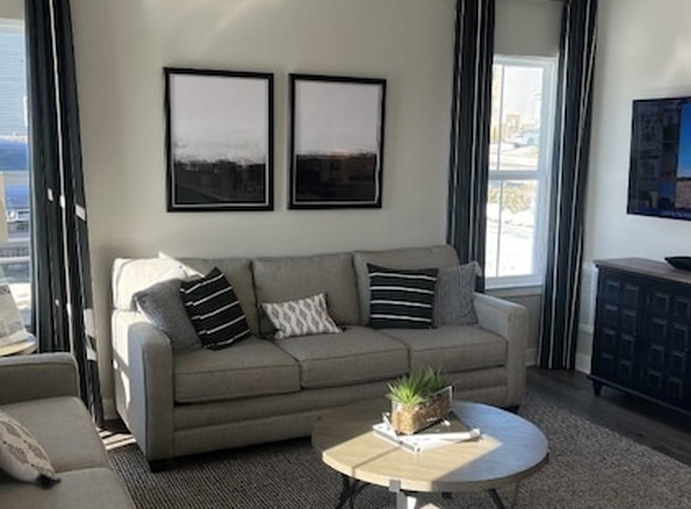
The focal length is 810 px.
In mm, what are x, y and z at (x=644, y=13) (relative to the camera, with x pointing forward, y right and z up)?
(5083, 1842, 1480)

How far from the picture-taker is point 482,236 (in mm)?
5345

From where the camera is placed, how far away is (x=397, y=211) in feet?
17.1

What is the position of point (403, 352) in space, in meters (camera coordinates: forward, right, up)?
(4.29, 0.31, -0.52)

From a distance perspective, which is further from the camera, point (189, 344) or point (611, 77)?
point (611, 77)

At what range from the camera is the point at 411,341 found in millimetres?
4393

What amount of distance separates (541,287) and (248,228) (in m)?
2.21

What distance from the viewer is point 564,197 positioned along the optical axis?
5.45m

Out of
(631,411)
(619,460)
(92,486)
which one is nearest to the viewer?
(92,486)

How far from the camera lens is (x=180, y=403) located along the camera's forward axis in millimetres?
3818

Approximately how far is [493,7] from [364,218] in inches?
61.1

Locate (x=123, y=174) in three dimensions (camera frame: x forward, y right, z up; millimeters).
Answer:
(4436, -1202, 433)

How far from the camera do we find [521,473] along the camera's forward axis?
2.75m

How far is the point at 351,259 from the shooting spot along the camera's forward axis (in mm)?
4906

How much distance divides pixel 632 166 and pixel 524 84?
3.15ft

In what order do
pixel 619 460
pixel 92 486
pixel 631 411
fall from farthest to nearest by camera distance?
pixel 631 411
pixel 619 460
pixel 92 486

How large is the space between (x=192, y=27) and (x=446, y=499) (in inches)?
111

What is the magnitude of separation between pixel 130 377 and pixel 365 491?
1322 mm

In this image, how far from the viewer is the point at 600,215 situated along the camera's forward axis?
5.45 m

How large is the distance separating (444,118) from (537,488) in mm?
2536

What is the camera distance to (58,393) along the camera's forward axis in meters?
3.34

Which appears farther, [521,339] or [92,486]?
[521,339]

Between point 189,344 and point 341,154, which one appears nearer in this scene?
point 189,344
